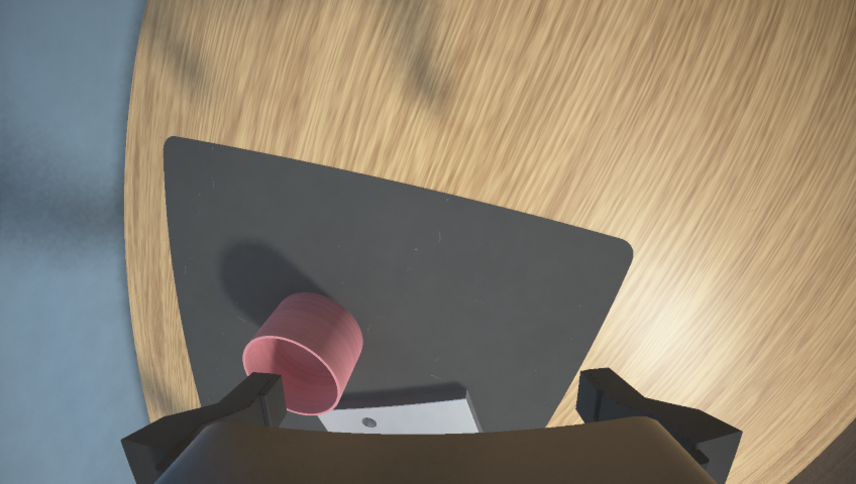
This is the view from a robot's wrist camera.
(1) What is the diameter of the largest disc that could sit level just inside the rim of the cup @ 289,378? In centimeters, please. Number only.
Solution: 6.4
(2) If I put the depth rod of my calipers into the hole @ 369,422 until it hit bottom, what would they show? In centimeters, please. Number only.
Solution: 0.8
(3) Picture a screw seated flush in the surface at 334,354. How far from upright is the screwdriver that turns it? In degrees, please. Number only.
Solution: 90
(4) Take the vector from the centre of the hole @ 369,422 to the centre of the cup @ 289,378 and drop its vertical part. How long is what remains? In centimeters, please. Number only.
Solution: 8.5
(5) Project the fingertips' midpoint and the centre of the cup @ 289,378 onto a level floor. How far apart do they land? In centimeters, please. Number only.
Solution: 12.2
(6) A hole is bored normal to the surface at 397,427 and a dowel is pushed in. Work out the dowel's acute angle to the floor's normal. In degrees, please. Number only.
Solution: 0
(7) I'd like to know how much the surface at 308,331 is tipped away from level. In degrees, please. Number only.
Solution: 90
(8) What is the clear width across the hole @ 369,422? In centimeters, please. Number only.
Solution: 1.2
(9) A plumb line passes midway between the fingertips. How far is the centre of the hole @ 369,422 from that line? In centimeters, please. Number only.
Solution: 16.2
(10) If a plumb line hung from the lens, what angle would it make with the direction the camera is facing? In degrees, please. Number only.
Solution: 26
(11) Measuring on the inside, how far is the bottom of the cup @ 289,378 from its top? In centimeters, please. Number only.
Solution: 4.3
